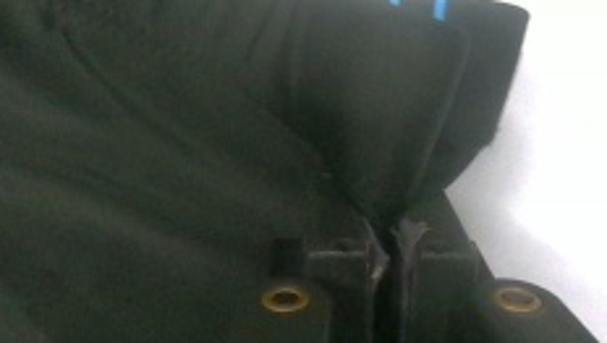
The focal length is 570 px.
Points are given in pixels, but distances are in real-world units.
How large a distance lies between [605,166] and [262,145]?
7.5 centimetres

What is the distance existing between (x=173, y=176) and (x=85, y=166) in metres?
0.02

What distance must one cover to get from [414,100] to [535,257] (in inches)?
1.73

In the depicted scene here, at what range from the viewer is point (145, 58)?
0.14 m

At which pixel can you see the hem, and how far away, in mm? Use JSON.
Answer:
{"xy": [396, 126], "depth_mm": 103}

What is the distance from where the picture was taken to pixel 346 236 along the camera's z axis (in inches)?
3.23

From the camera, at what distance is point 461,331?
6.9 cm

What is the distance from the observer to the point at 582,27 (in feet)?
0.44

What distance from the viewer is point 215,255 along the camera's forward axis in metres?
0.12

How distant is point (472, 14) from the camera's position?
10.5cm

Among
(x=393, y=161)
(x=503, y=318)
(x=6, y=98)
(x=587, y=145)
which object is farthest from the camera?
(x=6, y=98)

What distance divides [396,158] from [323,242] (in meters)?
0.03

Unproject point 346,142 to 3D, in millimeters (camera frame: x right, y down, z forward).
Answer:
(9, -6, 112)

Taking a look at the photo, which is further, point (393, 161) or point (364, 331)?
point (393, 161)

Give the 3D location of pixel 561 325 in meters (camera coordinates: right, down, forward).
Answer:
(0.030, 0.018, 0.065)

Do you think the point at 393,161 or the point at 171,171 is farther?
the point at 171,171

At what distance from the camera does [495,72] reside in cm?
10.6

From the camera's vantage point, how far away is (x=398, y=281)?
0.08 meters
